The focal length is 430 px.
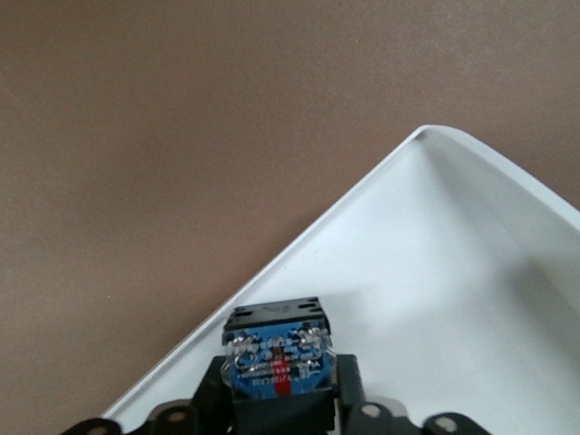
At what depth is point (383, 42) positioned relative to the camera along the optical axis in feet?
0.76

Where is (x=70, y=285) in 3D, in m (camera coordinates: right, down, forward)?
(-0.123, 0.038, 0.244)

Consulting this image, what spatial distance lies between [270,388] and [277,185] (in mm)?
128

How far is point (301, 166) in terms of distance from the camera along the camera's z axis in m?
0.24

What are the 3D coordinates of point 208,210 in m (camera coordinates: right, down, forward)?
(-0.045, -0.004, 0.239)

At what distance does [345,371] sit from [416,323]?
7.1 centimetres

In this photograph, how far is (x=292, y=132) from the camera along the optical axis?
0.24 metres

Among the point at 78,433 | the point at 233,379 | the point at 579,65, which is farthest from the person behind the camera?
the point at 579,65

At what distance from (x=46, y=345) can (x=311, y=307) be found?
0.585 ft

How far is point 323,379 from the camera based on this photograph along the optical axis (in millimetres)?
133

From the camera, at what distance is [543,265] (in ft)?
0.60

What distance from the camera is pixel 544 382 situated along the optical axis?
19.2 cm

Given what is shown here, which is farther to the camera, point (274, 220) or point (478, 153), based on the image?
point (274, 220)

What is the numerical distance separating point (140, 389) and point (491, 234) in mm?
194

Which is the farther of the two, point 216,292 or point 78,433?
point 216,292

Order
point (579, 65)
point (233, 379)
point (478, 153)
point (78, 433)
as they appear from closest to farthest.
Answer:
point (78, 433)
point (233, 379)
point (478, 153)
point (579, 65)

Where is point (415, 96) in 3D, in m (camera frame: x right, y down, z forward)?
(0.070, -0.067, 0.234)

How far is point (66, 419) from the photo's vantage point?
249mm

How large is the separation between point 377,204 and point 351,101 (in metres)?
0.07

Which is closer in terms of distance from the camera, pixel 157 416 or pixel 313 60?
pixel 157 416

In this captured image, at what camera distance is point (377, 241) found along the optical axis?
0.20 m

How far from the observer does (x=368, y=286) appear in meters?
0.20

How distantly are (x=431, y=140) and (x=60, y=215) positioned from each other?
0.20m
